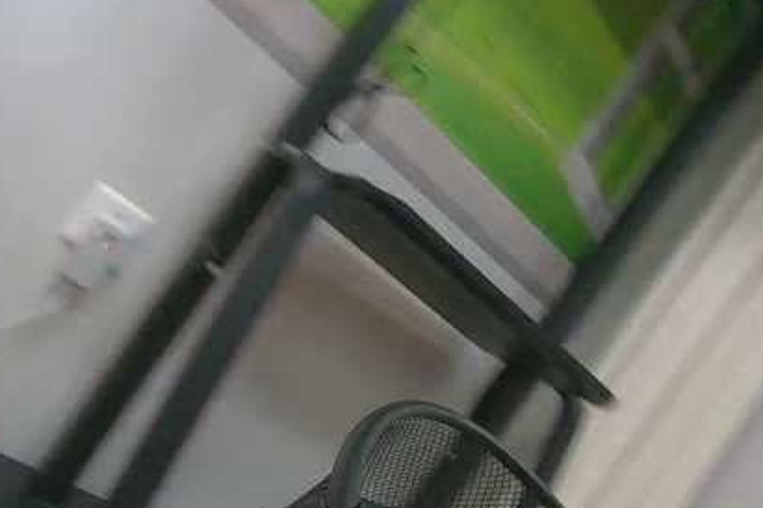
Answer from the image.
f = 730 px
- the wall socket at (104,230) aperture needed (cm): 8.8
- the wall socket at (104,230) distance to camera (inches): 35.1
